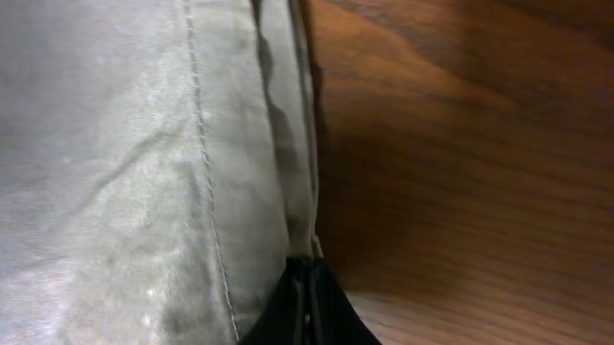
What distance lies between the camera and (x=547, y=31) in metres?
0.081

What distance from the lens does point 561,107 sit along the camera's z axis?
8.3cm

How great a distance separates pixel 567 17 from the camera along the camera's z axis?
80 millimetres

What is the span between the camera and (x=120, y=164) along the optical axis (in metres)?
0.102

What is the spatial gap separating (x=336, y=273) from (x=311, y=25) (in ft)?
0.246

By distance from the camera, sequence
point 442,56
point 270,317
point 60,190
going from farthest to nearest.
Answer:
1. point 60,190
2. point 442,56
3. point 270,317

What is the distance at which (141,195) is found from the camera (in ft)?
0.338

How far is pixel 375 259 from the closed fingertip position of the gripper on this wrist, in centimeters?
2.4

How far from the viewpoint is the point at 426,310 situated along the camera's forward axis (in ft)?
0.316

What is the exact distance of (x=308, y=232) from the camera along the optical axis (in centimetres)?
9.5

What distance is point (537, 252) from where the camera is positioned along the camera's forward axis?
0.293 feet

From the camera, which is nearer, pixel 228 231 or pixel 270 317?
pixel 270 317

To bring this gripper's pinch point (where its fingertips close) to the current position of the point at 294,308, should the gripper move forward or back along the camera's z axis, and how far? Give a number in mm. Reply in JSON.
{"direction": "back", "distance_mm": 29}

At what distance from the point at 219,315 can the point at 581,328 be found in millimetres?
112

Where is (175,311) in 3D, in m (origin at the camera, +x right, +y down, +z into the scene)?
(-0.045, 0.050, 0.109)

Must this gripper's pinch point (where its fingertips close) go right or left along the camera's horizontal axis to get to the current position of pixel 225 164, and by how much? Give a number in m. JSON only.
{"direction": "left", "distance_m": 0.024}

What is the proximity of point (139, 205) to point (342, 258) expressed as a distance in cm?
7.0

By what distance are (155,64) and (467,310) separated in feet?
0.397

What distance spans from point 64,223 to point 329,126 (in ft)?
0.331

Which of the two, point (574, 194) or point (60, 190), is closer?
point (574, 194)

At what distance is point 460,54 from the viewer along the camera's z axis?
0.084m

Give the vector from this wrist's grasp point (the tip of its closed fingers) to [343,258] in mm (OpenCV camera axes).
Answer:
(13, -8, 2)

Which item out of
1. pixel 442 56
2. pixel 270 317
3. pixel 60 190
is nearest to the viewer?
pixel 270 317

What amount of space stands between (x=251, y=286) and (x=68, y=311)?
7.7 centimetres

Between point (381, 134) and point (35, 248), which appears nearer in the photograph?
point (381, 134)

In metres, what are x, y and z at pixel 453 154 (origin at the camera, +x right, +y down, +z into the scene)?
(0.043, -0.005, 0.088)

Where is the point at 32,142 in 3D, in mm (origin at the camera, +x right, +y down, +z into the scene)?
(-92, -10, 105)
